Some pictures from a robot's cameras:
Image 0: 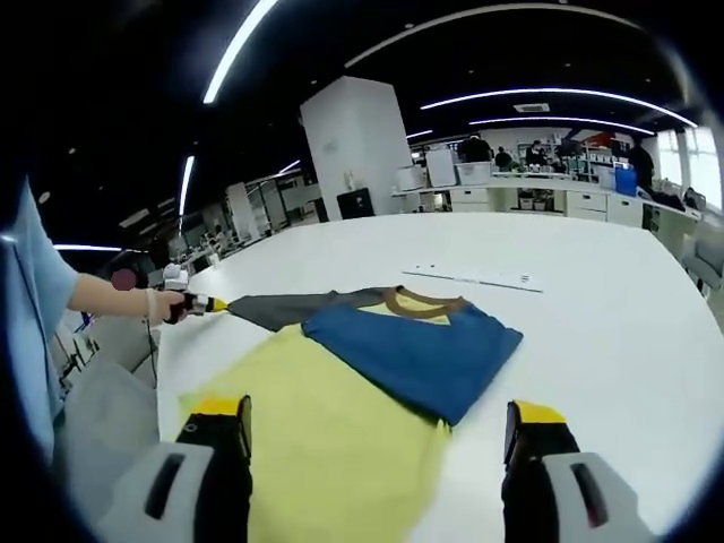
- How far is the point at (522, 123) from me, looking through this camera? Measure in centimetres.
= 390.7
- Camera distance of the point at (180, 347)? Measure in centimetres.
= 44.2
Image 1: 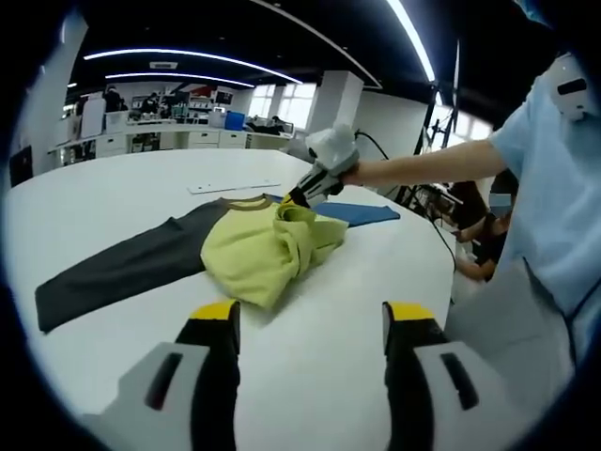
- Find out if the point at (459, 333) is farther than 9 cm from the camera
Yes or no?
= Yes.
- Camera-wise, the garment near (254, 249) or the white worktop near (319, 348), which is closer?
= white worktop
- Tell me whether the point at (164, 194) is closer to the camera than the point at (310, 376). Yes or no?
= No.
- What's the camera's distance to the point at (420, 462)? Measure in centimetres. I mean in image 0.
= 14.9
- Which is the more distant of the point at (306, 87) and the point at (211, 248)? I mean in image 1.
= point at (306, 87)
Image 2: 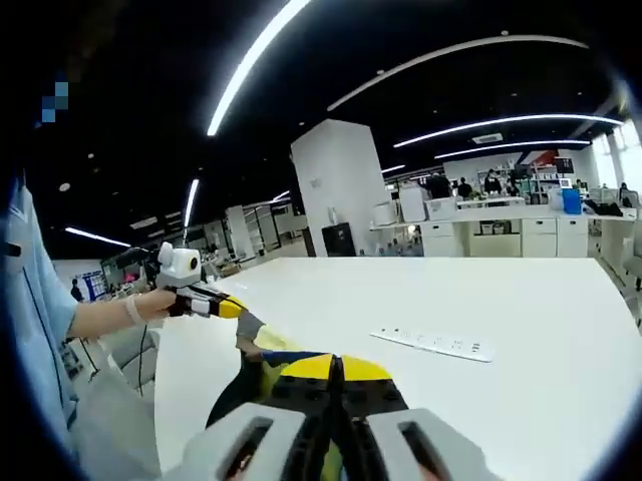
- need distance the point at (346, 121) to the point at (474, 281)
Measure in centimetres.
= 337.5
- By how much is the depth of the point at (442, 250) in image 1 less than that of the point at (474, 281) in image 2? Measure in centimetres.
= 8.8
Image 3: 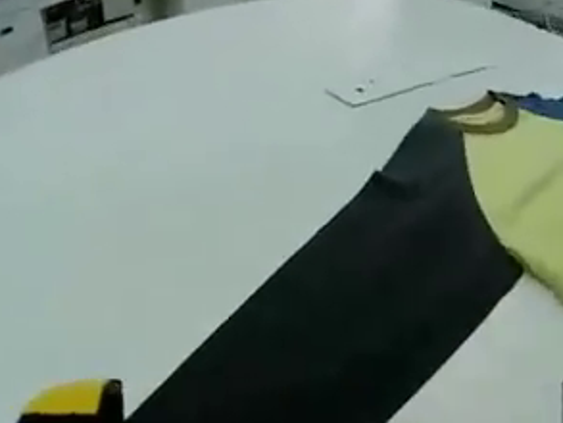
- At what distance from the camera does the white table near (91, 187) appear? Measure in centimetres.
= 35.0
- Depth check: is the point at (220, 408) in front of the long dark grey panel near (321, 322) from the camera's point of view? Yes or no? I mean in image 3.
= Yes.
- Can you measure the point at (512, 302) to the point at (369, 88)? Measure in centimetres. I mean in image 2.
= 303.2
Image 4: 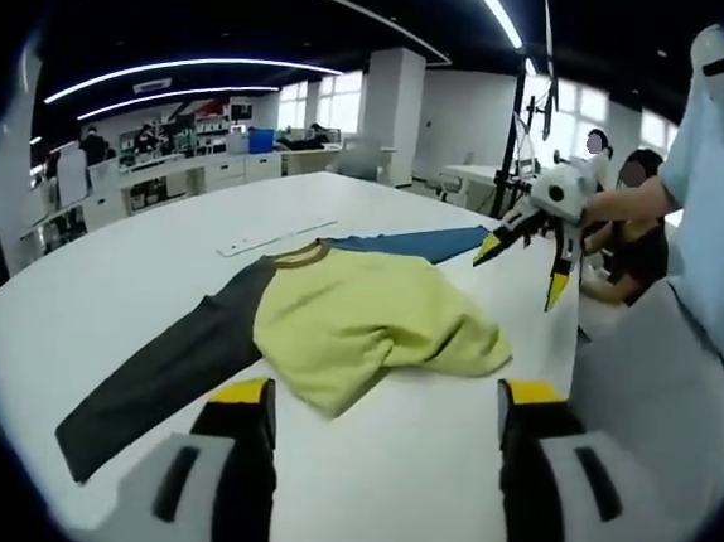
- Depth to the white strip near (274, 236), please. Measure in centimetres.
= 54.7
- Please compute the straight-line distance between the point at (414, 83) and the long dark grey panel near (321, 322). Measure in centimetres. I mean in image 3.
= 37.0
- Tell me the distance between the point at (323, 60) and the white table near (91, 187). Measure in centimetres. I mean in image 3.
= 36.9
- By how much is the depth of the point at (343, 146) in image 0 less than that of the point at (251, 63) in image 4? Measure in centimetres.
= 127.7
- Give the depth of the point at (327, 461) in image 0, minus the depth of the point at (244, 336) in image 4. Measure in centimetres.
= -12.4
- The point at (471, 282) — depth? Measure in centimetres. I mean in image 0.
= 40.2
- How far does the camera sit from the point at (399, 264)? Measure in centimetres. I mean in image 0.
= 55.1
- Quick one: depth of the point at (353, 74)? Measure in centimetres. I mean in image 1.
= 357.3
